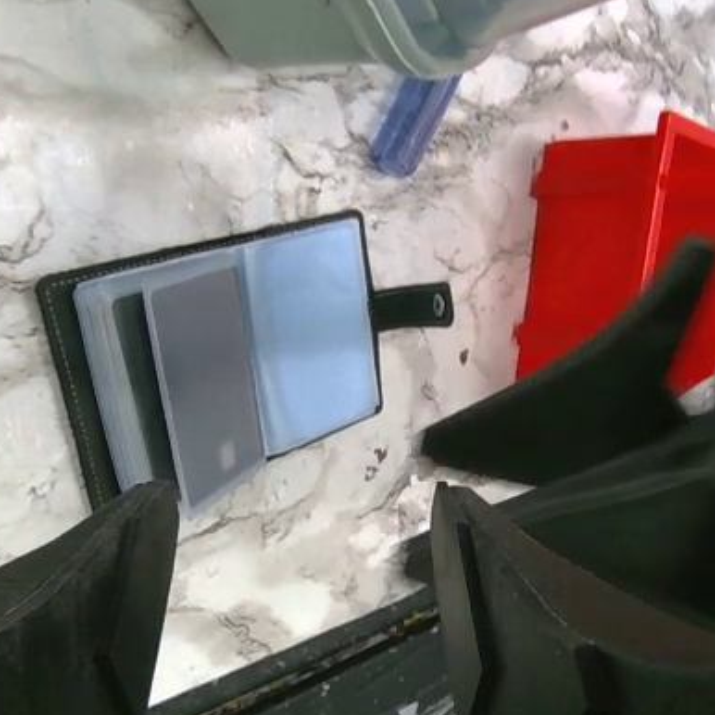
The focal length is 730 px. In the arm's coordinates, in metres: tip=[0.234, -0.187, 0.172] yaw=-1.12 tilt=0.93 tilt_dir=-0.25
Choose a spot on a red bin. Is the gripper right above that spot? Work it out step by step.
Red bin: at (623, 197)
Where the gripper would land: (36, 391)
Error right in the picture ≈ 0.297 m
Error up in the picture ≈ 0.079 m
Picture right, in the arm's axes = (cos(yaw), sin(yaw)) = (cos(-1.12), sin(-1.12)) = (0.436, -0.900)
Picture up, in the arm's axes = (-sin(yaw), cos(yaw)) = (0.900, 0.436)
Move = error right · picture right + error up · picture up = 0.297 · (0.436, -0.900) + 0.079 · (0.900, 0.436) = (0.201, -0.233) m
Goal = tip + move = (0.234, -0.187) + (0.201, -0.233) = (0.435, -0.420) m
Distance to move = √(0.201² + (-0.233)²) = 0.308 m
Lined up (within 0.02 m)? 0.308 ≥ 0.02, so no
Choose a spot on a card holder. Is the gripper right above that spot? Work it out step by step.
Card holder: at (295, 280)
Where the gripper would land: (36, 391)
Error right in the picture ≈ 0.117 m
Error up in the picture ≈ 0.037 m
Picture right, in the arm's axes = (cos(yaw), sin(yaw)) = (cos(-1.12), sin(-1.12)) = (0.436, -0.900)
Picture up, in the arm's axes = (-sin(yaw), cos(yaw)) = (0.900, 0.436)
Move = error right · picture right + error up · picture up = 0.117 · (0.436, -0.900) + 0.037 · (0.900, 0.436) = (0.084, -0.089) m
Goal = tip + move = (0.234, -0.187) + (0.084, -0.089) = (0.318, -0.276) m
Distance to move = √(0.084² + (-0.089)²) = 0.122 m
Lined up (within 0.02 m)? 0.122 ≥ 0.02, so no
